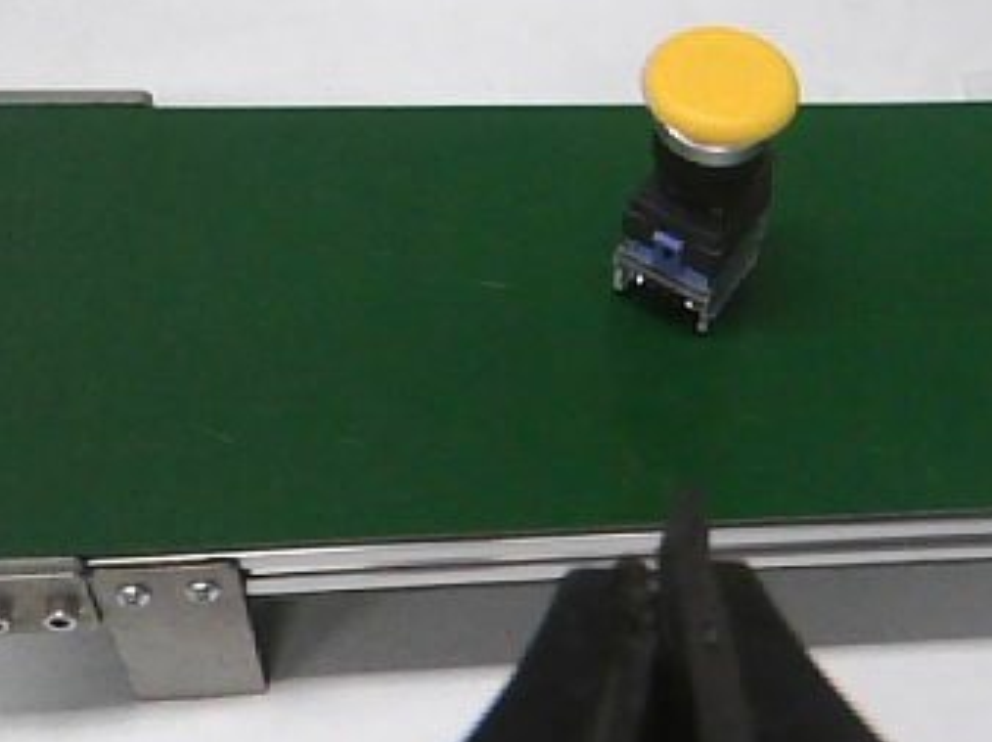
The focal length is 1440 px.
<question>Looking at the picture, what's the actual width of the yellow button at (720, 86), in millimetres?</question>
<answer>35 millimetres</answer>
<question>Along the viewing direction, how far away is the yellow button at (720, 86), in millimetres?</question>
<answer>331 millimetres</answer>
